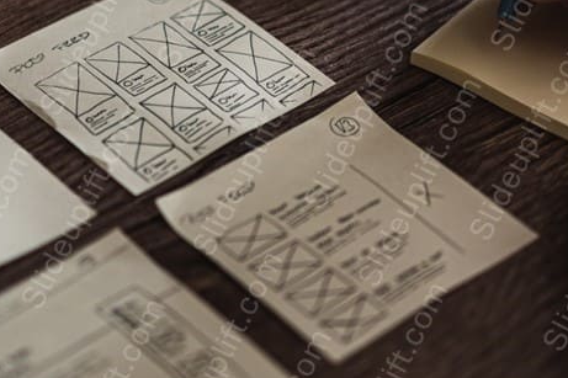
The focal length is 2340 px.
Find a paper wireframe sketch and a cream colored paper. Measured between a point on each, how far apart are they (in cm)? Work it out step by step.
Paper wireframe sketch: pixel (94, 344), depth ≈ 62.8 cm
Cream colored paper: pixel (343, 227), depth ≈ 66.0 cm
Gap across the image ≈ 7.3 cm
Depth gap = 66.0 − 62.8 = 3.2 cm
Total distance = √(gap across the image² + depth gap²) = √(7.3² + 3.2²) = 8.0 cm
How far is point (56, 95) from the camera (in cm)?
70.1
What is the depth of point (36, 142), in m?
0.686
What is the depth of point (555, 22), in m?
0.726
